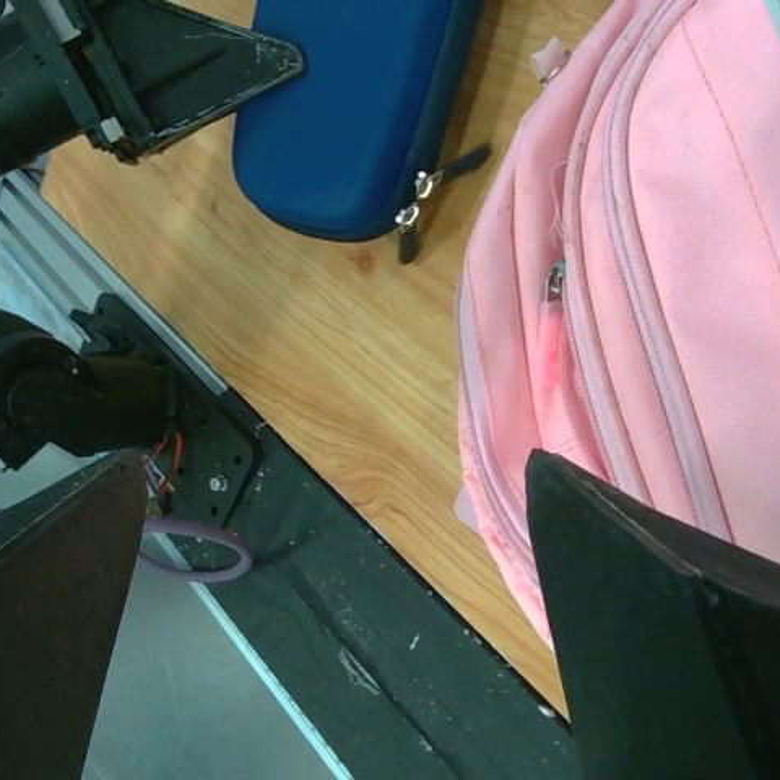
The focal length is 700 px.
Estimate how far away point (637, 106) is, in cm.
19.9
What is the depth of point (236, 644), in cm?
43.7
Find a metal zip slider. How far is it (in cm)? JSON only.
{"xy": [468, 163], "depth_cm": 33.0}
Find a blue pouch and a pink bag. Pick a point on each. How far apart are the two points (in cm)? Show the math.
Blue pouch: pixel (338, 134), depth ≈ 30.9 cm
Pink bag: pixel (745, 293), depth ≈ 17.8 cm
Difference in the image plane ≈ 13.6 cm
Depth difference = 30.9 - 17.8 = 13.1 cm
Straight-line distance = √(difference in the image plane² + depth difference²) = √(13.6² + 13.1²) = 18.9 cm
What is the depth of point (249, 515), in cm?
42.7
